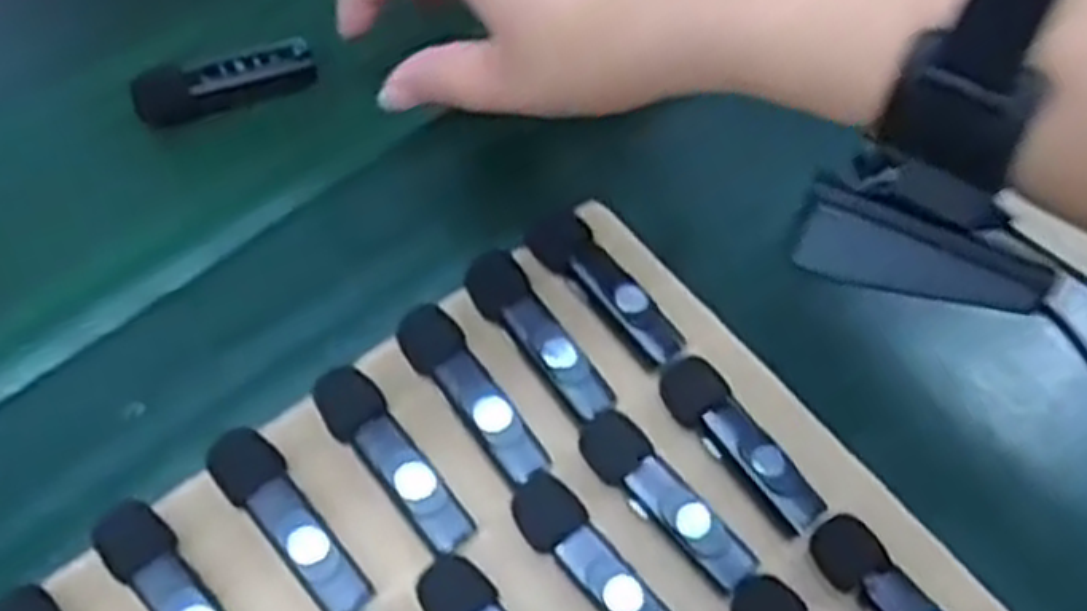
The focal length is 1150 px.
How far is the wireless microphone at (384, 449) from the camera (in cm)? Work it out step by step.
Edge pixels: (326, 374), (462, 543)
Real span parallel to the image plane ≈ 6.5 cm
Apparent span = √((462 − 326)² + (543 − 374)²) = 217 px
Distance = focal length × real span / apparent span = 1150 × 6.5 / 217 = 34.4 cm
